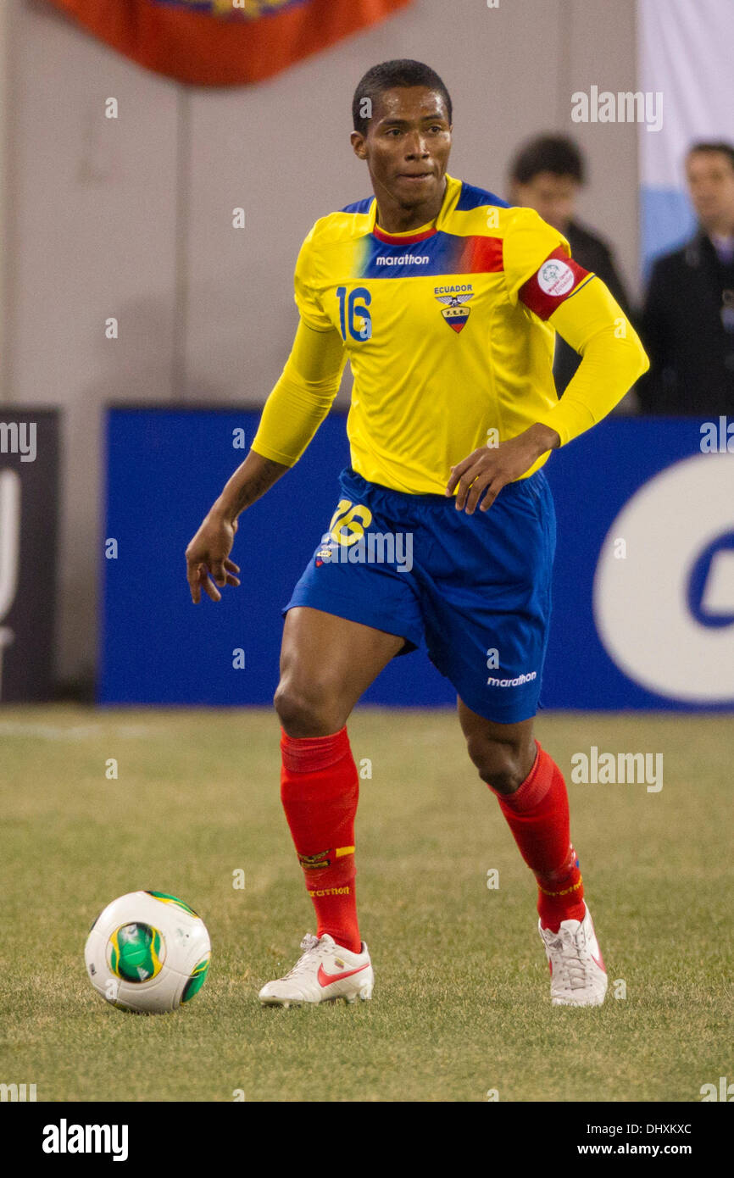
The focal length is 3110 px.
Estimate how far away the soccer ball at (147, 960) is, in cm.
619.1
